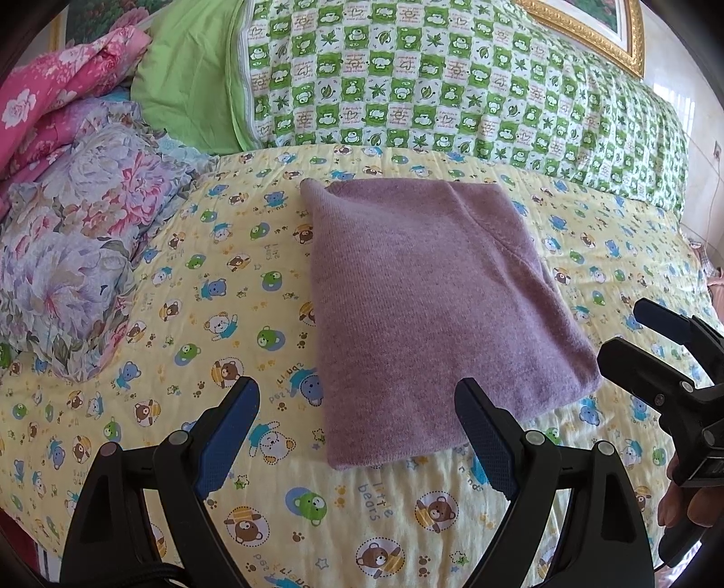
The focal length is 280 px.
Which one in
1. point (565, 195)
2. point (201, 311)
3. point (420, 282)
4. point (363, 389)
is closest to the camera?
point (363, 389)

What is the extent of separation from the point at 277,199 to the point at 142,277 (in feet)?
0.709

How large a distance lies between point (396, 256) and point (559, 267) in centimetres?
27.7

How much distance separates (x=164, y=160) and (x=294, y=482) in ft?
1.736

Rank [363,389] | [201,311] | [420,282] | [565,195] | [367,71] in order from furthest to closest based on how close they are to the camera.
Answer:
1. [565,195]
2. [367,71]
3. [201,311]
4. [420,282]
5. [363,389]

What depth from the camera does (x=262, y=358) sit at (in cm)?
23.4

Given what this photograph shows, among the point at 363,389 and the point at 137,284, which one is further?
the point at 137,284

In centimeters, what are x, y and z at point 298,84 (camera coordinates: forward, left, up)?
(34.1, 9.3, 35.4)

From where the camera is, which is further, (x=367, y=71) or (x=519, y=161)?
(x=519, y=161)

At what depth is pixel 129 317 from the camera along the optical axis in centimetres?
25.3

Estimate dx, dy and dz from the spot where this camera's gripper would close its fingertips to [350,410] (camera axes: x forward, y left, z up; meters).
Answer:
(0.035, 0.004, -0.031)

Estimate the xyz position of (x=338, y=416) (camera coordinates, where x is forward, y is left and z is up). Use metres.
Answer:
(0.168, 0.012, -0.071)

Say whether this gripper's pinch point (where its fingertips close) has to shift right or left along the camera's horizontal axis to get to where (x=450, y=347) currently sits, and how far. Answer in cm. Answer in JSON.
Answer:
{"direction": "right", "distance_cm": 6.1}

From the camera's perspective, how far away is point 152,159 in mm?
340

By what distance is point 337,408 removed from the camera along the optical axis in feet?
0.560

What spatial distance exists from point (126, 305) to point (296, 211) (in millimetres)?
256

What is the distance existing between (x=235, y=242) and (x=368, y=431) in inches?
11.02

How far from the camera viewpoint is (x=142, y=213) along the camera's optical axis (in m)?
0.314

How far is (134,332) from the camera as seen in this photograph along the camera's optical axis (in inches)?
9.53

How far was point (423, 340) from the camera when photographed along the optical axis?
0.176 metres

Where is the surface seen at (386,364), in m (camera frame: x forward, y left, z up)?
(0.170, -0.018, -0.037)

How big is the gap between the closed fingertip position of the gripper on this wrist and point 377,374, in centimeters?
4.2

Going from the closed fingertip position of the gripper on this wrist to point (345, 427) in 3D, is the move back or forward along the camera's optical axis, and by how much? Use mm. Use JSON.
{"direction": "forward", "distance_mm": 31}

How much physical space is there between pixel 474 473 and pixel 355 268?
0.589 feet

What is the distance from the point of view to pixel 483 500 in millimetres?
150

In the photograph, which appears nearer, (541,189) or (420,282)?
(420,282)

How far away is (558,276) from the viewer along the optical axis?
31.4 centimetres
